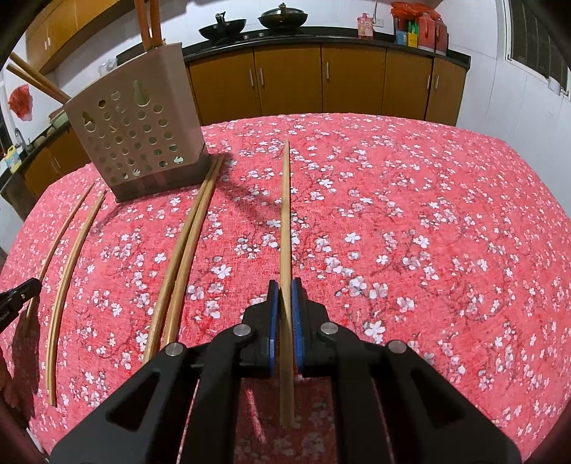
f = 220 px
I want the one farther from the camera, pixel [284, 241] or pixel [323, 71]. pixel [323, 71]
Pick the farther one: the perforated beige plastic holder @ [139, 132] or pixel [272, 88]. pixel [272, 88]
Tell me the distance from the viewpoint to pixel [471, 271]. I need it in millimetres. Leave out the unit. 120
